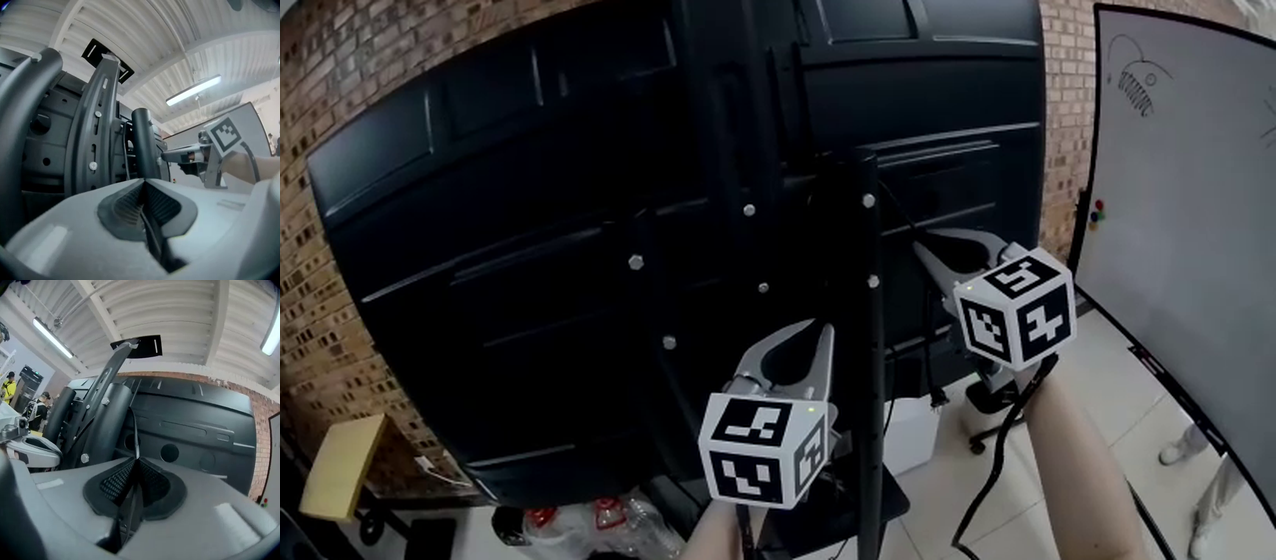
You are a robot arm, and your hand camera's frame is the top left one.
the point at x=126, y=75 z-depth ... 35.6 centimeters.
measured depth of the point at x=132, y=73 ... 35.0 centimeters.
the point at x=141, y=70 distance from viewpoint ... 116.0 centimeters.
measured distance the point at x=141, y=70 to the point at x=132, y=73 ... 117.2 centimeters.
distance to the point at x=73, y=81 minus distance to the point at x=73, y=97 ... 8.9 centimeters.
the point at x=195, y=70 z-depth ... 109.7 centimeters.
